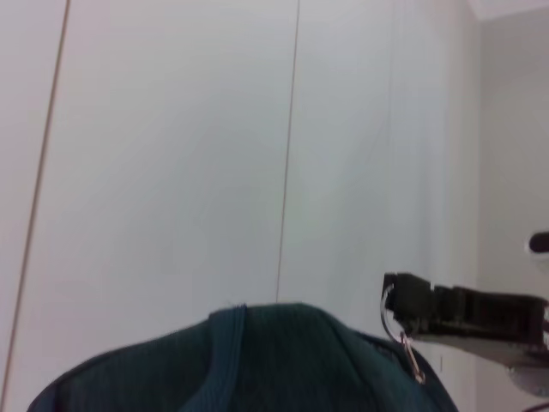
does the camera sit more than 100 centimetres from pixel (483,148)
Return a boolean.
Answer: True
what is distance between pixel (56,365) and pixel (394,35)
Answer: I get 97.3 centimetres.
how far is it pixel (248,135) to pixel (201,107)
Answer: About 9.3 centimetres, straight-line.
Judge whether pixel (466,78) lies more than 240 centimetres away from the camera. Return a boolean.
Answer: False
between pixel (56,365) and pixel (248,135) which is further from camera
Answer: Pixel (248,135) is the more distant one.
